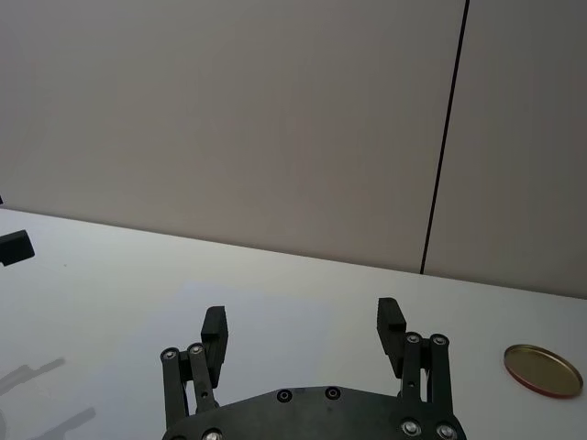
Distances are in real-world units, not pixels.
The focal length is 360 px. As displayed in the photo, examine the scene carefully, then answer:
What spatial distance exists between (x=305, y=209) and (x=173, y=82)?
0.267m

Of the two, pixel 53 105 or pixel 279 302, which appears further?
pixel 53 105

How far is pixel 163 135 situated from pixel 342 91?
281mm

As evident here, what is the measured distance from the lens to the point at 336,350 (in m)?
0.387

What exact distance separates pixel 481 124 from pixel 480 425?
0.329 m

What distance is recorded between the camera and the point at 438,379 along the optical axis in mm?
126

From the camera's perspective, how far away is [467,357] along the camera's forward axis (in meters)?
0.379

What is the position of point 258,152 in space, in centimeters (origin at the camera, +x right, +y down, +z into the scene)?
(-4.9, -9.9, 52.8)

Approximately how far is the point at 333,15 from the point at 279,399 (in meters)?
0.453

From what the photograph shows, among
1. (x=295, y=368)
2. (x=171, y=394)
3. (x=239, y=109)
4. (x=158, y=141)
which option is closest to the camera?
(x=171, y=394)

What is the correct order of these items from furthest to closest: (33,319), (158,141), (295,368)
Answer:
(158,141) > (33,319) > (295,368)

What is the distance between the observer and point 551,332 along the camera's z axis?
41.5 centimetres

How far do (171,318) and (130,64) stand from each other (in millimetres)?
372

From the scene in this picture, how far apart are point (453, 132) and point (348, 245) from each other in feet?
0.693

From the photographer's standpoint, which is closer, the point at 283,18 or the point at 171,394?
the point at 171,394

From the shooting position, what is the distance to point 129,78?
1.755ft

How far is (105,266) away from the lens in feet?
1.701

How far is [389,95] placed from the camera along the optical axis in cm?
45.3

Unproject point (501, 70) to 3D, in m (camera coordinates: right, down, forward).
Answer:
(0.241, -0.173, 0.411)

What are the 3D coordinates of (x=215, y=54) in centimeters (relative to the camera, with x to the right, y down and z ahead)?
(-10.4, -22.7, 49.0)

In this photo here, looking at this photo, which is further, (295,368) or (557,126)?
(557,126)

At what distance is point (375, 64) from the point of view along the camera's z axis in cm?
44.4

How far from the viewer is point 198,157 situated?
555 millimetres
